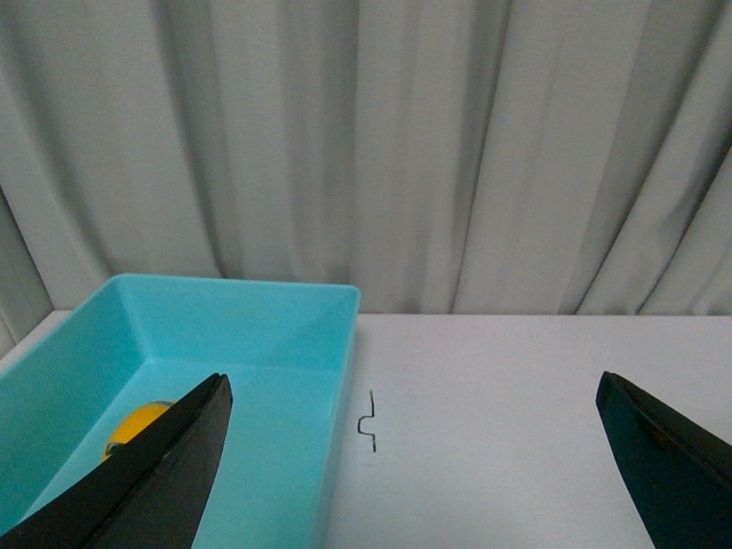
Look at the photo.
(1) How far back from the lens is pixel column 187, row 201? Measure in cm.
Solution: 45.7cm
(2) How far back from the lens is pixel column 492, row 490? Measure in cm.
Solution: 36.0cm
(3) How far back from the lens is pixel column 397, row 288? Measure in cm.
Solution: 54.2cm
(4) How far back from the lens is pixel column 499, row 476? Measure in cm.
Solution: 37.1cm
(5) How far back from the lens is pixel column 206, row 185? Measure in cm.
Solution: 47.0cm
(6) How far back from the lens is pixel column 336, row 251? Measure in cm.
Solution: 51.5cm
